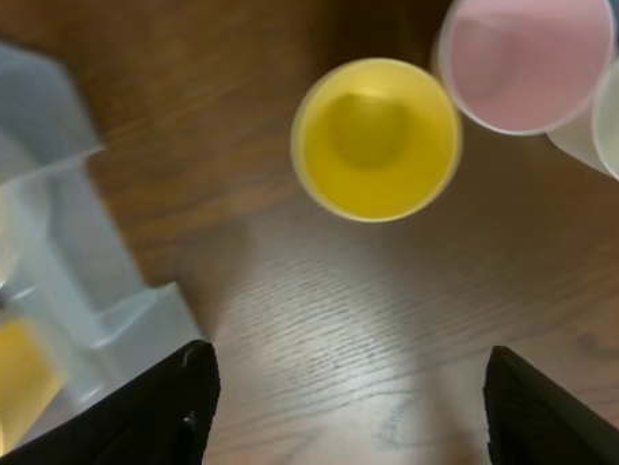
Where do I need to move, side to side and up and down, to be pointing at the yellow cup at pixel x=378, y=119, in inches? Answer: Right: 0.8 inches and up: 0.5 inches
How much does the wrist need to advance for the fingertips to be even with the yellow cup at pixel x=378, y=119, in inches? Answer: 8.3 inches
